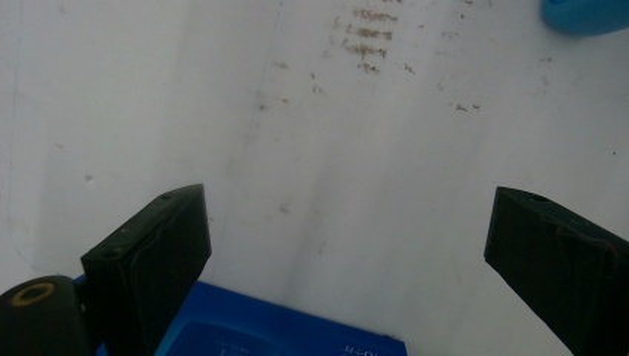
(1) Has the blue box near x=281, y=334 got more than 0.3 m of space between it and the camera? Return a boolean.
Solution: false
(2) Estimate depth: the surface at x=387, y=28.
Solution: The surface at x=387, y=28 sits about 21.1 cm away.
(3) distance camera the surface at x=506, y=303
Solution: Roughly 24.3 cm.
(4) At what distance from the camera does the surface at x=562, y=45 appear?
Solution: It's about 20.5 cm away.
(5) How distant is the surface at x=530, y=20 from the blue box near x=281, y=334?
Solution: Close to 26.9 cm.
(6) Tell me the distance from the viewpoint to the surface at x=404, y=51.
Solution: Close to 21.3 cm.
